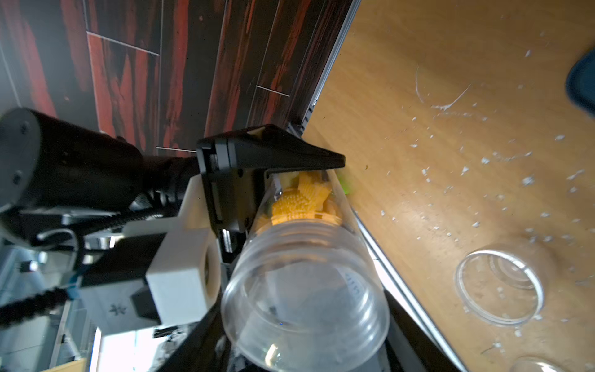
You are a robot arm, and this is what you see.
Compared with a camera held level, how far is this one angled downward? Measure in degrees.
35°
